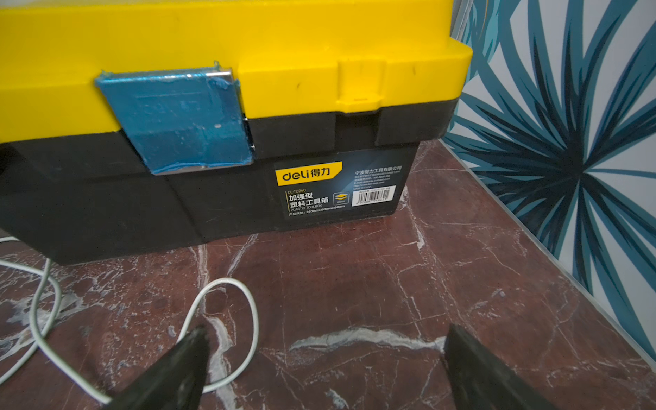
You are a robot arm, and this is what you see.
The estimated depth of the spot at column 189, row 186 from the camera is 17.8 cm.
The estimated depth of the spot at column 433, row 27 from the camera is 13.8 cm.
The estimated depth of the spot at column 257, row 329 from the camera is 18.7 cm.
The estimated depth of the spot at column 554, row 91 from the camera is 26.4 cm.
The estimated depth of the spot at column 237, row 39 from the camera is 12.3 cm.
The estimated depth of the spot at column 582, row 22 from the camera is 23.2 cm.
